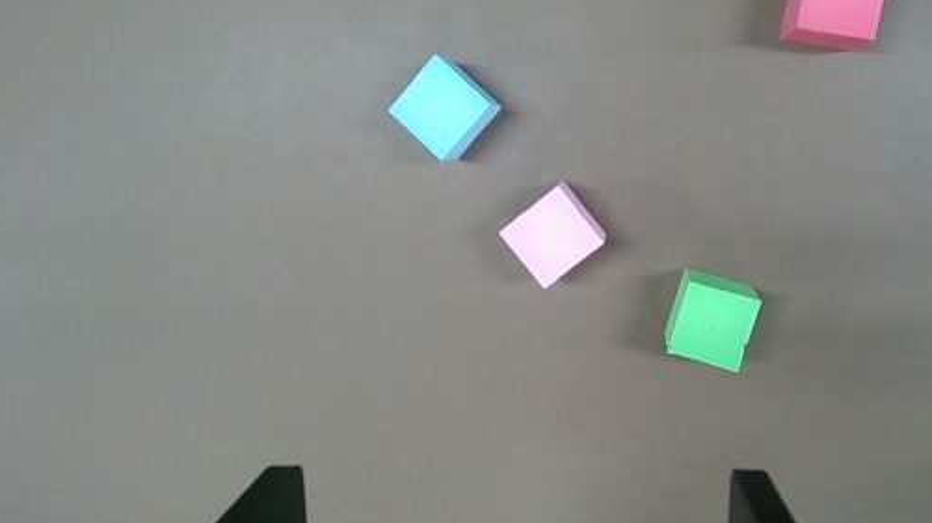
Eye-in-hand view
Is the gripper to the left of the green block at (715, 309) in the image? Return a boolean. True
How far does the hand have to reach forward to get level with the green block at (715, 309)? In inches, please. 16.1 in
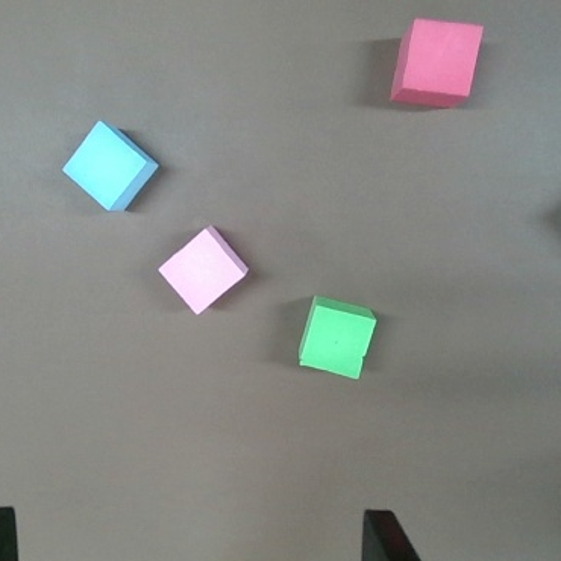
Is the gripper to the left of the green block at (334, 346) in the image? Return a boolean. True
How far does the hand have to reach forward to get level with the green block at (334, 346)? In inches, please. 16.1 in
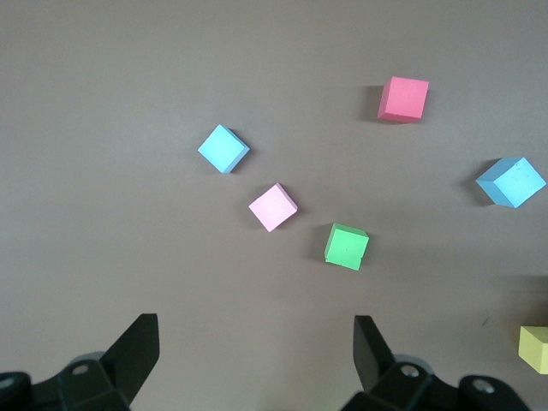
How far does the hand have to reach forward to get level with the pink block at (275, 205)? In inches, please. 16.5 in
